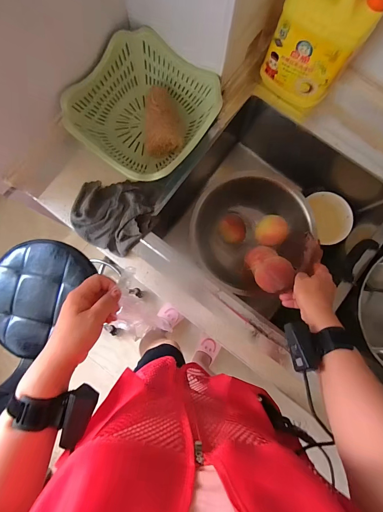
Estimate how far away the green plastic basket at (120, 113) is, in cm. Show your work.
Edges: (95, 66), (196, 145)
Actual size ≈ 25.8 cm
Apparent size = √((196 − 95)² + (145 − 66)²) = 128 px
Focal length ≈ 280 px
Depth = focal length × actual size ÷ apparent size = 280 × 25.8 ÷ 128 = 56.4 cm
